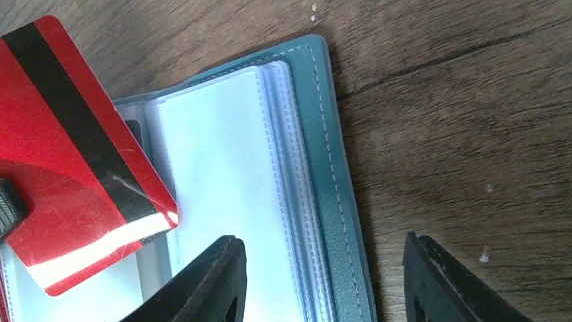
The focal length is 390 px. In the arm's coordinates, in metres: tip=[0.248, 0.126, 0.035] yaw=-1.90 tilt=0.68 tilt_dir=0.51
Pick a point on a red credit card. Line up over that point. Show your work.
Red credit card: at (96, 198)
Spot straight below the gripper: (356, 240)
Offset right in the picture ~ -0.085 m
Offset up in the picture ~ 0.007 m
Picture right, in the arm's axes = (cos(yaw), sin(yaw)) = (cos(-1.90), sin(-1.90)) = (-0.323, -0.946)
Picture up, in the arm's axes = (-sin(yaw), cos(yaw)) = (0.946, -0.323)
Move = offset right * picture right + offset up * picture up = -0.085 * (-0.323, -0.946) + 0.007 * (0.946, -0.323) = (0.034, 0.078) m
Goal = tip + move = (0.248, 0.126) + (0.034, 0.078) = (0.282, 0.204) m
Length of the move = sqrt(0.034**2 + 0.078**2) = 0.085 m
Lined up before moving (within 0.02 m)? 0.085 >= 0.02, so no
